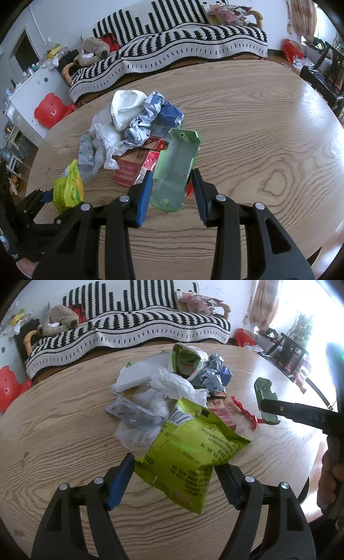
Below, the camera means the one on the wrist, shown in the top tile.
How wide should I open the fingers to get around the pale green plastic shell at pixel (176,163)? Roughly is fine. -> 3 cm.
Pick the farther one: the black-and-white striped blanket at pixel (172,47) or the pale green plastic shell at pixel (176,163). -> The black-and-white striped blanket.
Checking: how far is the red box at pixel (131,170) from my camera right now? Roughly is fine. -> 18 cm.
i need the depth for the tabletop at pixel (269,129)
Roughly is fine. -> 18 cm.
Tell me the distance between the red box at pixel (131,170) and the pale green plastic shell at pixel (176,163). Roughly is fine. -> 9 cm.
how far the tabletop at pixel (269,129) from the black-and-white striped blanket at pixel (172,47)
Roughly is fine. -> 76 cm.
